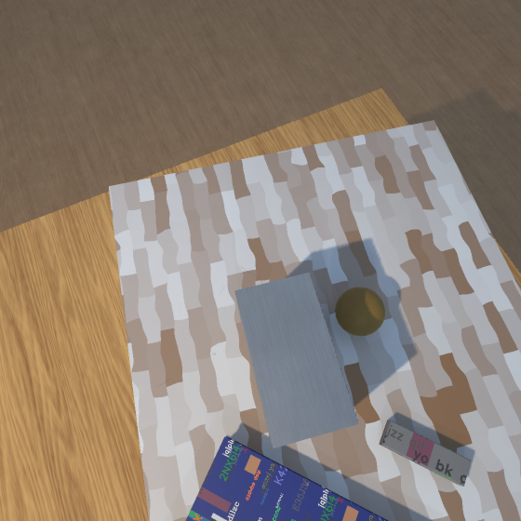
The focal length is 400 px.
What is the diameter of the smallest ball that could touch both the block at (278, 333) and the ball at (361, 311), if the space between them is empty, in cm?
2.4
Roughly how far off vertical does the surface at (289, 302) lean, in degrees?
90
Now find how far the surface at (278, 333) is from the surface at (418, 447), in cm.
14.6
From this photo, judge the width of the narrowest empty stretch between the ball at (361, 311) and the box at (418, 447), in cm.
6.5
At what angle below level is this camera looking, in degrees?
68
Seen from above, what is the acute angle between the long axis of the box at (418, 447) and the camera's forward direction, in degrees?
64
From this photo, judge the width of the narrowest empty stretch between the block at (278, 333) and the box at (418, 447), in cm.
3.6
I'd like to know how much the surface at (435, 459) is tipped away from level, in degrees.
0
